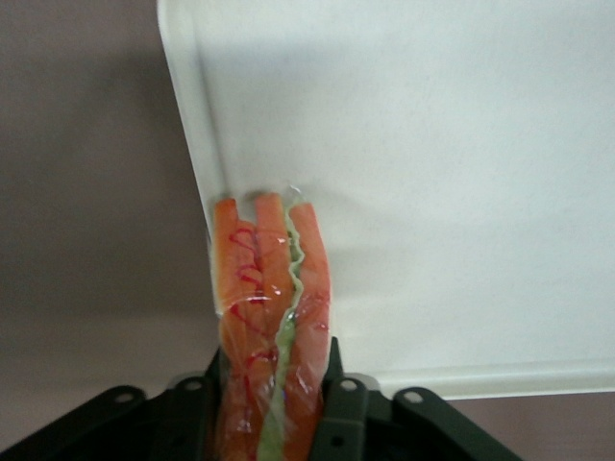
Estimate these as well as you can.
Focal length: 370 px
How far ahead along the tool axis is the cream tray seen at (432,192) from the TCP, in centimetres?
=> 4.0 cm along the approach axis.
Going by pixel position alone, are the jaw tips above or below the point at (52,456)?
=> In the picture, the jaw tips are above the point at (52,456).
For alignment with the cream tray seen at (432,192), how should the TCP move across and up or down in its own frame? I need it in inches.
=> To center the cream tray seen at (432,192) on the tool axis, the gripper moves 3.0 in right and 2.7 in up.
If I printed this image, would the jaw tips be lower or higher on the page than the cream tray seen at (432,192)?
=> In the image, the jaw tips appear lower than the cream tray seen at (432,192).
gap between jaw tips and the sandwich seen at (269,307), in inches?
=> The gap is 1.7 in.
